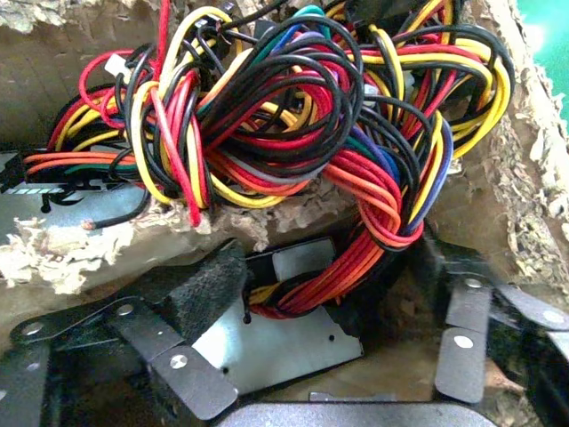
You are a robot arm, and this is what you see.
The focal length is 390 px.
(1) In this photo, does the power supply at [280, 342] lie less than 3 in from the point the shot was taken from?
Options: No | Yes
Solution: No
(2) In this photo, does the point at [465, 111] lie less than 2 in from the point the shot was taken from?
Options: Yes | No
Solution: No
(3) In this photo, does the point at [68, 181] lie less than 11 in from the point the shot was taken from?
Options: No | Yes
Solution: Yes
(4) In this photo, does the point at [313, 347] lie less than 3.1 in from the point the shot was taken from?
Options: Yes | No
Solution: No
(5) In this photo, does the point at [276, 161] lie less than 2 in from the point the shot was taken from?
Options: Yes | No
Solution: No
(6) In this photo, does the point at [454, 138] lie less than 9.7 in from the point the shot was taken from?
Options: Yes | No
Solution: Yes
